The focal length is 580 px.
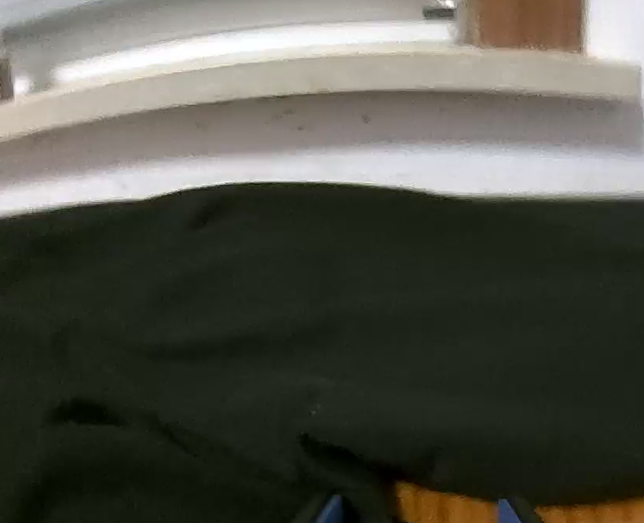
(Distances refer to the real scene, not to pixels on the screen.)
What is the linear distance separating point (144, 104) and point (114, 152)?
80 millimetres

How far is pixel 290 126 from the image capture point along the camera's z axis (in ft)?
1.379

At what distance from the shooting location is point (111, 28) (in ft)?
1.603

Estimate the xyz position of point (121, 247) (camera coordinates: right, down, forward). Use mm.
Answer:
(-117, -11, 330)

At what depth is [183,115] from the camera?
430mm

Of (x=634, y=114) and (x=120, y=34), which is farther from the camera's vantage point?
(x=120, y=34)

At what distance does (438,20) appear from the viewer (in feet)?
1.477

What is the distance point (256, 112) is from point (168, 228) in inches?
4.98

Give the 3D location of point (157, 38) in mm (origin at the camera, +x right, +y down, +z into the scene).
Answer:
(-152, -203, 490)

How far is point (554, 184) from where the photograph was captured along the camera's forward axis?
400mm

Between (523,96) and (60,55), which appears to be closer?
(523,96)

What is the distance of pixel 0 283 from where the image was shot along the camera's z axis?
31.6 cm

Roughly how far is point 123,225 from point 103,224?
1.5cm

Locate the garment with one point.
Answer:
(411, 331)

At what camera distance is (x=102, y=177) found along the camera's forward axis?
45.7cm

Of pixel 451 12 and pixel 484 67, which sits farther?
pixel 451 12

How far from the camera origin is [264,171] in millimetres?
435

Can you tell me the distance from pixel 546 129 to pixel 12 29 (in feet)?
1.563
